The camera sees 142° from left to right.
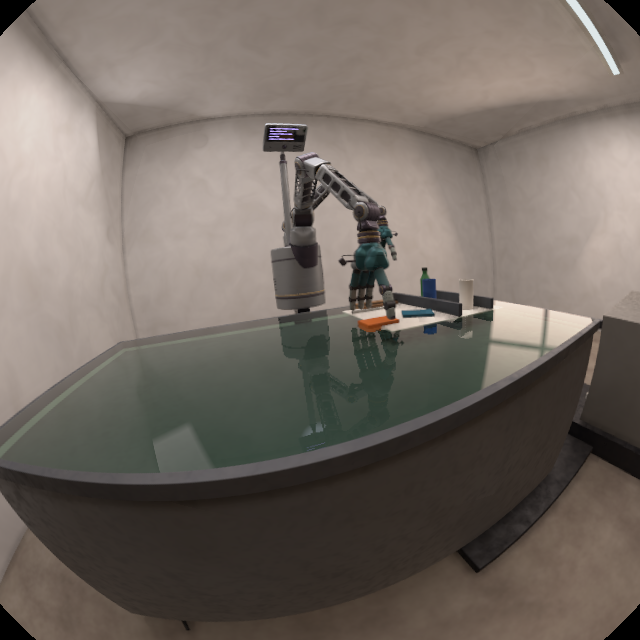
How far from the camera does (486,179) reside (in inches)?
151.14

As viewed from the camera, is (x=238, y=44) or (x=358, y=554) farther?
(x=238, y=44)

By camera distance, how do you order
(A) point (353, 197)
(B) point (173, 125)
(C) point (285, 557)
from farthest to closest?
(B) point (173, 125) → (A) point (353, 197) → (C) point (285, 557)

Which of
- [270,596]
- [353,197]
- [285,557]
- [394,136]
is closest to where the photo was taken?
[285,557]

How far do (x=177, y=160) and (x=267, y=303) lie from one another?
231.7 cm

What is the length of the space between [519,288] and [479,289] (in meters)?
0.82

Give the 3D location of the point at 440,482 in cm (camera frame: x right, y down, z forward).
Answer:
(24.3, 32.7, 40.8)

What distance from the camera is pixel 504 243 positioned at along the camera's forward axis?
3879 millimetres

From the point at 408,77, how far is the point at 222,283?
3497 mm

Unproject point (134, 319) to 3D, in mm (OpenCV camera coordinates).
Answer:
(-2423, -7, 2766)

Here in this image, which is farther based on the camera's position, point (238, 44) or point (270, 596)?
point (238, 44)

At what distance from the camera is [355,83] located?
2.18 metres

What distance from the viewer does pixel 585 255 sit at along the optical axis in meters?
2.31

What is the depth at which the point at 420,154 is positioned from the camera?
3453mm

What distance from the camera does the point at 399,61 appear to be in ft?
5.56

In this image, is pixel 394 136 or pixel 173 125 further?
pixel 394 136

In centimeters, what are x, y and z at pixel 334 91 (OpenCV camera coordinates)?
(18.3, -288.3, 235.1)

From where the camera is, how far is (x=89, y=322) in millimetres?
1759

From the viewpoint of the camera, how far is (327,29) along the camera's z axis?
1.25 m

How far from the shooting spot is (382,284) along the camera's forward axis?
32.37 inches

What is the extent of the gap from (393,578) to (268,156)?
12.840ft

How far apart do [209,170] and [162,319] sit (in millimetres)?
2009

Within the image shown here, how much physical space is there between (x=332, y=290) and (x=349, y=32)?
313.0 centimetres
